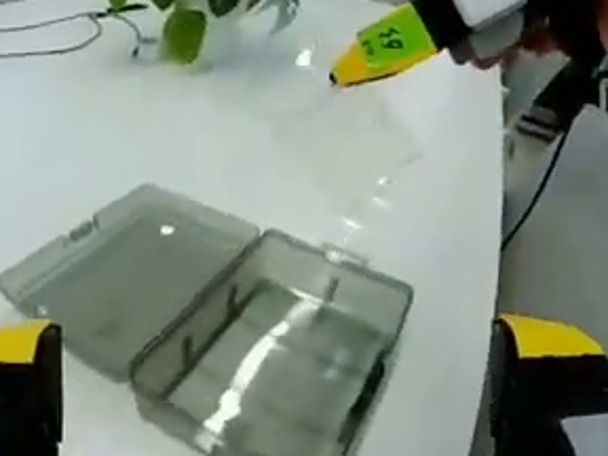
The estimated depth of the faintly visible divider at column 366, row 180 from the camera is 19.8 inches.
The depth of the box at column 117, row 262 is 11.8 inches.
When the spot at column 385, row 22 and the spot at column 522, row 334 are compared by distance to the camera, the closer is the spot at column 522, row 334.
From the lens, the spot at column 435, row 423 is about 10.7 inches away.
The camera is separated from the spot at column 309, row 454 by 9.5 inches.
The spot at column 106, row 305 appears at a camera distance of 10.5 inches.
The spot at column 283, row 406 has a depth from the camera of 10.5 inches.
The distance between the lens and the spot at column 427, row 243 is 16.8 inches.
